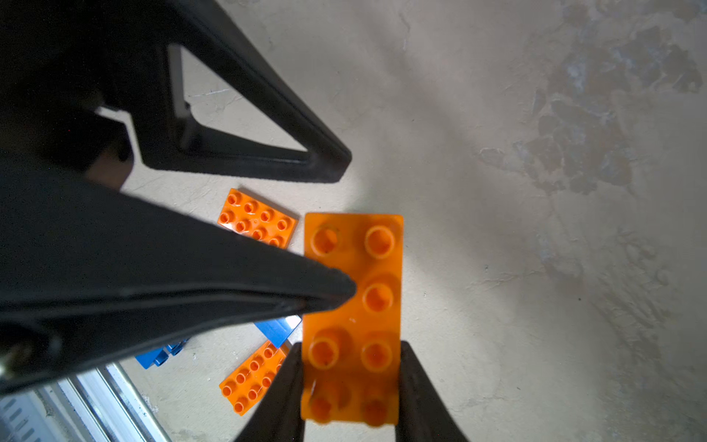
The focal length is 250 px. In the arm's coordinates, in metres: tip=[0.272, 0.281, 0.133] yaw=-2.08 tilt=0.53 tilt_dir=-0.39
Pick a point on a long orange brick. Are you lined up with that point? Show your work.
Long orange brick: pixel (354, 325)
Going straight down, the gripper lands at: (351, 360)
Offset right in the image ≈ 0.002 m
Offset up in the image ≈ 0.017 m
Image right, in the arm's axes = (cos(yaw), sin(yaw)) = (cos(-2.08), sin(-2.08)) = (-0.487, -0.873)
Image up, in the arm's axes = (-sin(yaw), cos(yaw)) = (0.873, -0.487)
Move = offset right · image right + offset up · image up = 0.002 · (-0.487, -0.873) + 0.017 · (0.873, -0.487) = (0.014, -0.010) m
Goal = tip + move = (0.272, 0.281) + (0.014, -0.010) = (0.286, 0.271) m
Length of the move = √(0.014² + (-0.010)²) = 0.017 m
Lined up (within 0.02 m)? 0.017 < 0.02, so yes
